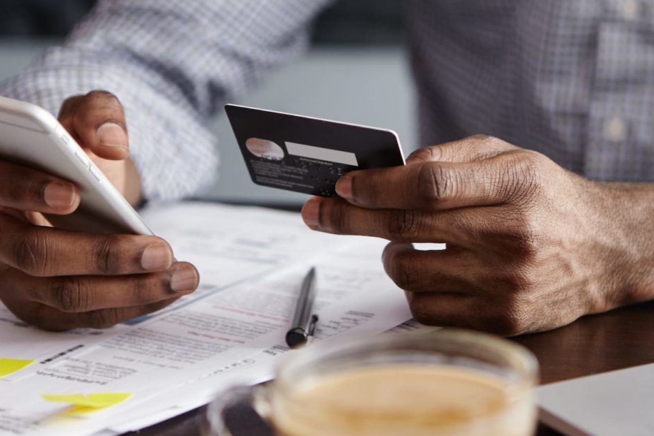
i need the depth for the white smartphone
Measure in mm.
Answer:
775 millimetres
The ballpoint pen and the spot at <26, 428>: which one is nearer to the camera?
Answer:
the spot at <26, 428>
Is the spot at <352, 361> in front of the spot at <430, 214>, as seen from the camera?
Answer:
yes
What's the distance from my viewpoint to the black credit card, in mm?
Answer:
759 millimetres
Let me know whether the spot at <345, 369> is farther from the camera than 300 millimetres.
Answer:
yes
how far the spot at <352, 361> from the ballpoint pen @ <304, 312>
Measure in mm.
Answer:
231 millimetres
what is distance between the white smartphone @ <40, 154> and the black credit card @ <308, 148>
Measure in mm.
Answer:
134 millimetres
